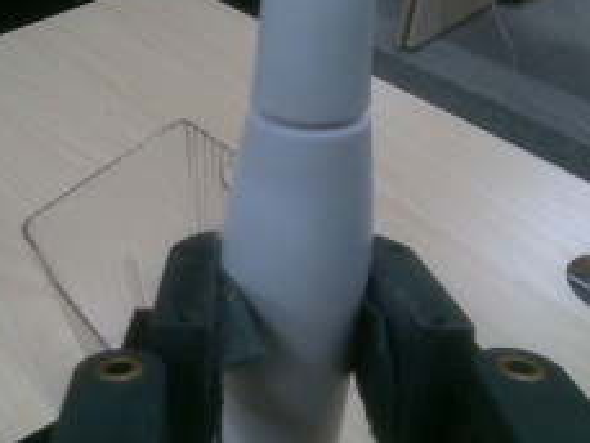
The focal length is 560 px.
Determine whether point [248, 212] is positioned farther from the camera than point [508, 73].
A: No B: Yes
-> A
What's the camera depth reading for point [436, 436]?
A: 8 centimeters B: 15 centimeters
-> A
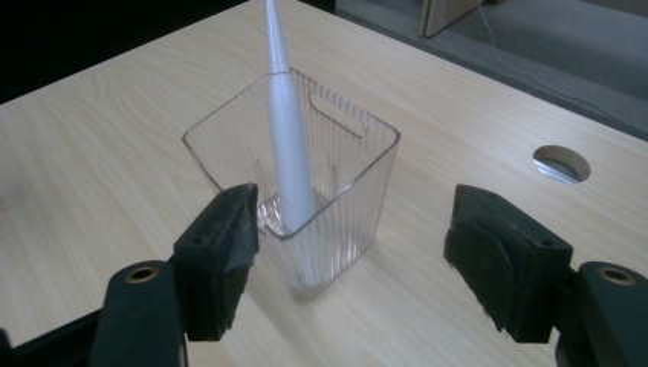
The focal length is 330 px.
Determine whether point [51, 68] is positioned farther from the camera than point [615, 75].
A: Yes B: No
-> B
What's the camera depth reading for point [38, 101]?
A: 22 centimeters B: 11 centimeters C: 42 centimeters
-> C
